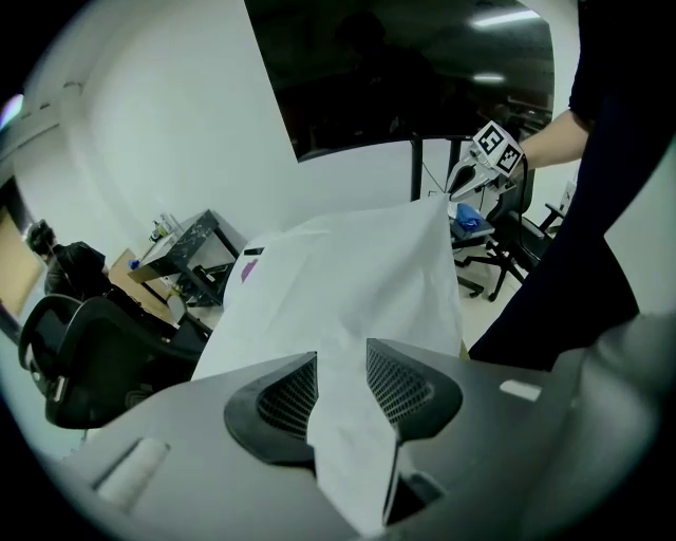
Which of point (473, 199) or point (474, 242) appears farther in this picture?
point (474, 242)

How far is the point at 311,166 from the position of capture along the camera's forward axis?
0.843 meters

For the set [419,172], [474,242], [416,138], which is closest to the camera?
[416,138]

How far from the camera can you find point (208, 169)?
0.766 meters

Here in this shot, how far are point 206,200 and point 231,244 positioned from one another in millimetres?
431

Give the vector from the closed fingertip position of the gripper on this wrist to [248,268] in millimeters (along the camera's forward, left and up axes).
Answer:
(798, 574, 35)

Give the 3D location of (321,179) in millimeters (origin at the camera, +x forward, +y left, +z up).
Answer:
(904, 114, 534)

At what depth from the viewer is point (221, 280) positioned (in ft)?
3.725

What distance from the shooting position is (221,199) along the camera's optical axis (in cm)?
92.8

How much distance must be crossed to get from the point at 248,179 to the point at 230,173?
13.0cm

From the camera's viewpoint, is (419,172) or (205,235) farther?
(205,235)

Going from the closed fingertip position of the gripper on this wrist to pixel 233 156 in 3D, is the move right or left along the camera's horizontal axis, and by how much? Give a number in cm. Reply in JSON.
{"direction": "left", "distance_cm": 65.0}

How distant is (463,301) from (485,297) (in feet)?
0.661

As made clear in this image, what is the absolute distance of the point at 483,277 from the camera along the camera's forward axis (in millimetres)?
1078

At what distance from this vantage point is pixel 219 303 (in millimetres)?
1026

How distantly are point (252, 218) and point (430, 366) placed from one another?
1.284 metres

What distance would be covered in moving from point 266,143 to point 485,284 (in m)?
1.839

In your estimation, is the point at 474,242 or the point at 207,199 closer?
the point at 207,199

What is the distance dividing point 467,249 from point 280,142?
1724 millimetres

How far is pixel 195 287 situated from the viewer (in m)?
1.189

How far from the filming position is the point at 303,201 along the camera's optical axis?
3.301ft

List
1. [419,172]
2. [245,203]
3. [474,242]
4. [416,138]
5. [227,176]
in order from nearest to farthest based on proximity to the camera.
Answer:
[416,138], [419,172], [227,176], [245,203], [474,242]

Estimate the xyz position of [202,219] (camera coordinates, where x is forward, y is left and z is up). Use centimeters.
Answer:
(89.8, 97.8, 33.2)

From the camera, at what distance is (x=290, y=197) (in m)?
0.976

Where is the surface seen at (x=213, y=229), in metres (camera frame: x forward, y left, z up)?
(1.003, 0.953, 0.273)

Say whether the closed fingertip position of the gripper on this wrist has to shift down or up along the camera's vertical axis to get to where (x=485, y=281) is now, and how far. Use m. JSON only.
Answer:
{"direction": "down", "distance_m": 0.077}

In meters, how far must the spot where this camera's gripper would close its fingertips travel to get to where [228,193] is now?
1.241
